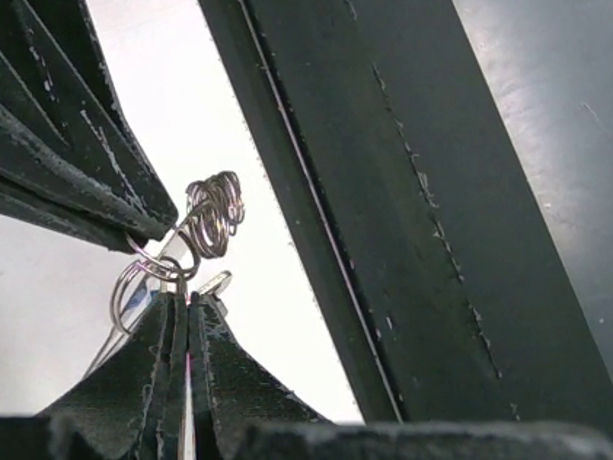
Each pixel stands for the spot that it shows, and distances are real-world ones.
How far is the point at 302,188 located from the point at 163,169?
8.9 cm

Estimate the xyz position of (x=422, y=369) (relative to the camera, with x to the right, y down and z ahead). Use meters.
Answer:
(0.068, 0.084, 0.400)

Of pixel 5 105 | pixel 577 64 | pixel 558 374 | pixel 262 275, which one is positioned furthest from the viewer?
pixel 577 64

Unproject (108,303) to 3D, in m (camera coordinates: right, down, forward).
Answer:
(-0.118, 0.044, 0.364)

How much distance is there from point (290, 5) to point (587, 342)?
284mm

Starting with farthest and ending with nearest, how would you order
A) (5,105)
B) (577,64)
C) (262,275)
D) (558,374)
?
(577,64) → (558,374) → (262,275) → (5,105)

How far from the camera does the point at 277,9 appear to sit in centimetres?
41.7

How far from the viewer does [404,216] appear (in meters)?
0.41

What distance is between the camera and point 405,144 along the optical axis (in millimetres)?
419

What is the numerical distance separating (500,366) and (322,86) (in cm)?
20.5

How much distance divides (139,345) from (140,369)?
0.43 inches

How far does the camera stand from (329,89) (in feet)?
1.36

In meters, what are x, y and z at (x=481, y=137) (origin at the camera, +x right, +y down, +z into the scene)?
(0.109, -0.059, 0.431)

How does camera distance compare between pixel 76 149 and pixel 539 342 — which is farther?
pixel 539 342

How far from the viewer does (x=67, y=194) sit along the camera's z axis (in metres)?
0.13

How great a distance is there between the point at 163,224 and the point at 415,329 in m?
0.28

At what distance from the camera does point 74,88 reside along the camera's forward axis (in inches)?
5.63

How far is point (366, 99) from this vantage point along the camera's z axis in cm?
42.0

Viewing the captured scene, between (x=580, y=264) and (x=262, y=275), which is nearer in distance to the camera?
(x=262, y=275)

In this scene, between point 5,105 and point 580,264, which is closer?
point 5,105

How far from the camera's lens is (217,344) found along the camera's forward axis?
109mm

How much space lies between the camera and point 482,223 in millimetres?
422

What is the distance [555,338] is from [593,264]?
0.05m
